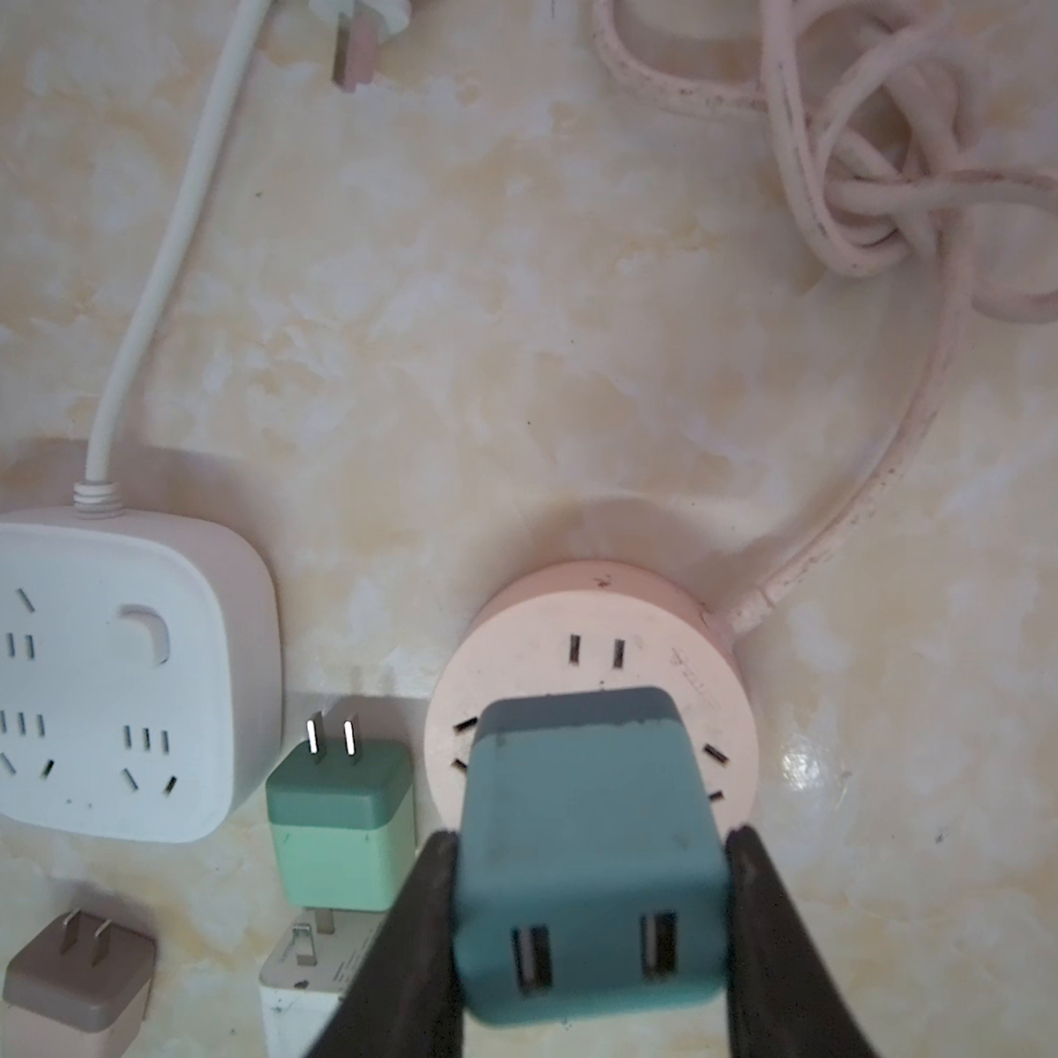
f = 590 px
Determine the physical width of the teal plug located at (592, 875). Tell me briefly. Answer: 3.8 cm
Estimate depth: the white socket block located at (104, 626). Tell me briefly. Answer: Estimated at 17.8 cm.
